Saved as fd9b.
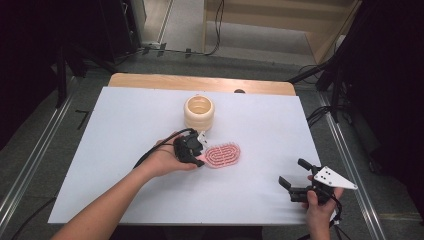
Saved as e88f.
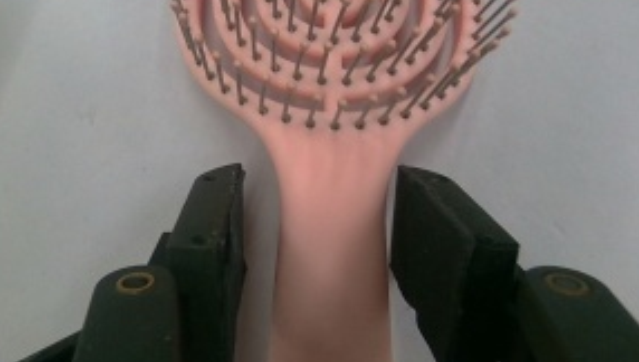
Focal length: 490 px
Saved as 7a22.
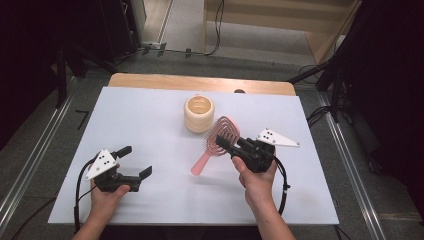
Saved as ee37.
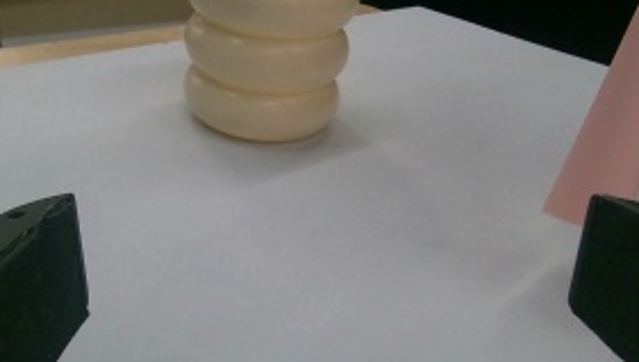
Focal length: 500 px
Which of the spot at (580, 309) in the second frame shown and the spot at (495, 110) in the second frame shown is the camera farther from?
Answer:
the spot at (495, 110) in the second frame shown
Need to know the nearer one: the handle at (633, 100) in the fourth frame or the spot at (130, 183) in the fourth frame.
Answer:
the handle at (633, 100) in the fourth frame
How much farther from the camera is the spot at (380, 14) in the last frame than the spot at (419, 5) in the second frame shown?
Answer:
525 millimetres
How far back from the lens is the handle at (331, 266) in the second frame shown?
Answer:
about 88 millimetres
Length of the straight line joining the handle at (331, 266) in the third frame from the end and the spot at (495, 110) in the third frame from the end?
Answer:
about 62 millimetres
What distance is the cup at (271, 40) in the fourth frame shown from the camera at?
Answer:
about 275 millimetres
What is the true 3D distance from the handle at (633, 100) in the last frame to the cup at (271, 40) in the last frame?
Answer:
about 172 millimetres
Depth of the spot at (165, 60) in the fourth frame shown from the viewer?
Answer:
about 407 millimetres
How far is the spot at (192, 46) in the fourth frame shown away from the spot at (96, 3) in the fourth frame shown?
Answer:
about 1380 millimetres
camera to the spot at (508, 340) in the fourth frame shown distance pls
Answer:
about 205 millimetres
